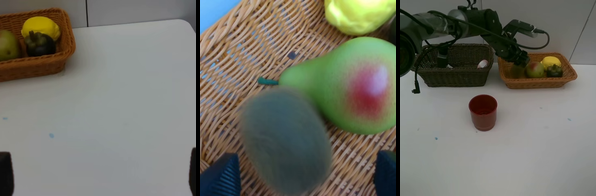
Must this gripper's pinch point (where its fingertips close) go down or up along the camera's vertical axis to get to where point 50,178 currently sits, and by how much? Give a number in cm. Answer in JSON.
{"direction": "down", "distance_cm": 9.4}

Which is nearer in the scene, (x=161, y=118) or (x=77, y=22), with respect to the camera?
(x=161, y=118)

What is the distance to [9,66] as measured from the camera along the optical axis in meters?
0.48

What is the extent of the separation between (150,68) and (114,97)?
0.384ft

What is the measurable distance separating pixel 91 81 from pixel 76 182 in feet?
0.72

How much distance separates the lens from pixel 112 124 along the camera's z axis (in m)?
0.45

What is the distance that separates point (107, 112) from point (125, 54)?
0.592ft

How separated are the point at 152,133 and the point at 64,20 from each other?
0.34 metres

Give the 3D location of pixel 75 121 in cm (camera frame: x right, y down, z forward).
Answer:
(-4.1, 4.4, 45.5)

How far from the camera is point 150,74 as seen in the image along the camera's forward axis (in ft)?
1.75

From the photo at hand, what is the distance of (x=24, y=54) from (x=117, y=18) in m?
0.26

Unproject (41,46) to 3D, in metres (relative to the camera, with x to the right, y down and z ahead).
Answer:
(-0.119, -0.109, 0.518)

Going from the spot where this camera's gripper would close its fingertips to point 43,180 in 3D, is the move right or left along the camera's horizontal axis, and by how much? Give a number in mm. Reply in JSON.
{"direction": "left", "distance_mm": 87}

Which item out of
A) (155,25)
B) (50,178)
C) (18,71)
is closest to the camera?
(50,178)

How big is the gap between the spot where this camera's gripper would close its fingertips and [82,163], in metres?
0.29

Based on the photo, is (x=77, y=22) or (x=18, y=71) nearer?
(x=18, y=71)

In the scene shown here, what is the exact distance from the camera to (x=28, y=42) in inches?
20.75

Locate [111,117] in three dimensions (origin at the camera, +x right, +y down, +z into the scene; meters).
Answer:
(0.025, 0.036, 0.460)

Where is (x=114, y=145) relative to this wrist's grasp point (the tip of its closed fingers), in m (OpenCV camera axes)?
(0.025, 0.049, 0.301)

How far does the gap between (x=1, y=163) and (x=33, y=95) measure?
1.335ft

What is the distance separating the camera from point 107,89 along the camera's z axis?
507mm

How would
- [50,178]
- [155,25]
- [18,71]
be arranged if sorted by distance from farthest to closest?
[155,25]
[18,71]
[50,178]

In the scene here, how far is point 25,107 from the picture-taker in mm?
481

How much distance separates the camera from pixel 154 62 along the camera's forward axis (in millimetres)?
561

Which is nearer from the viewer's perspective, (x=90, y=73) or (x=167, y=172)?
(x=167, y=172)

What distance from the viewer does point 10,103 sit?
48.9cm

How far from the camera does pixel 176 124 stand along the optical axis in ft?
1.47
